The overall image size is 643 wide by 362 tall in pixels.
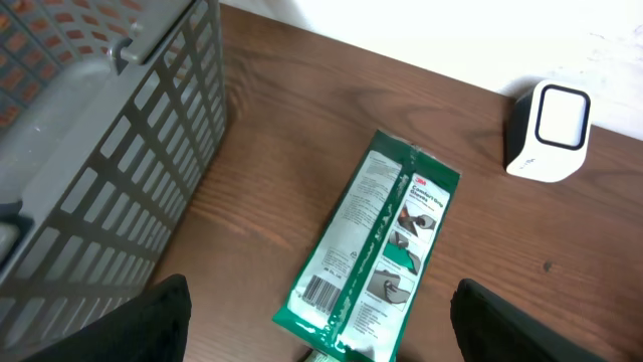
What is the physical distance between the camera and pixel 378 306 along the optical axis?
14.60 inches

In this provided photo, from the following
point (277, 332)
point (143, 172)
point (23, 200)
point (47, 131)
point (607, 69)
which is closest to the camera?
point (23, 200)

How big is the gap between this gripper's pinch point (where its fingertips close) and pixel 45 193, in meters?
0.132

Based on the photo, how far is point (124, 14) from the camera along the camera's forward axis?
37.0 cm

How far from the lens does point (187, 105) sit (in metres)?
0.267

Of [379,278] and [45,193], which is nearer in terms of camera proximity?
[45,193]

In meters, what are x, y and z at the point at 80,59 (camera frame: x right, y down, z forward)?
(-0.327, -0.163, 0.434)

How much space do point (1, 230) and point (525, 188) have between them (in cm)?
55.6

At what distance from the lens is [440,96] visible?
52.6 cm

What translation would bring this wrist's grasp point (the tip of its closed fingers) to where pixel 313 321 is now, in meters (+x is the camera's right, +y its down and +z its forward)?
(-0.010, 0.117, 0.256)

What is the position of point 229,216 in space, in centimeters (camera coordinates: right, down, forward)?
(-12.0, 4.5, 41.7)

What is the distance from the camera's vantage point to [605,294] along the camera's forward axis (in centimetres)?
43.9

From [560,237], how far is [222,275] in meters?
0.465

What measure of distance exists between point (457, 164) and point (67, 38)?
550 millimetres

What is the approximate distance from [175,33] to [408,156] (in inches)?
14.13

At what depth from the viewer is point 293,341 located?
0.375m

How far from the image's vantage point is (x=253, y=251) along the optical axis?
40.5 cm

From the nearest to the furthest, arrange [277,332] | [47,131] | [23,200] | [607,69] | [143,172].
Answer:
[23,200] → [143,172] → [277,332] → [47,131] → [607,69]

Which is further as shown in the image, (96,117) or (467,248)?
(467,248)

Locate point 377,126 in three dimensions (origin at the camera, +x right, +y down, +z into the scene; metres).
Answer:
(0.080, -0.083, 0.491)

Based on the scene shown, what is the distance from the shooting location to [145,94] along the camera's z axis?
0.204 m

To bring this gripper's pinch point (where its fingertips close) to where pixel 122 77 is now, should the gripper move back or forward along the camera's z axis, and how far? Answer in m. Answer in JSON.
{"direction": "forward", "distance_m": 0.070}

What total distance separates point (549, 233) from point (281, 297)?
1.257 ft

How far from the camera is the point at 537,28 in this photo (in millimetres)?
430

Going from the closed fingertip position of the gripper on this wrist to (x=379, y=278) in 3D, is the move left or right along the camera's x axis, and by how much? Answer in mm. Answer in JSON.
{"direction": "right", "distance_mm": 66}

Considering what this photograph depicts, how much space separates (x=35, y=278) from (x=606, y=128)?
0.739 m
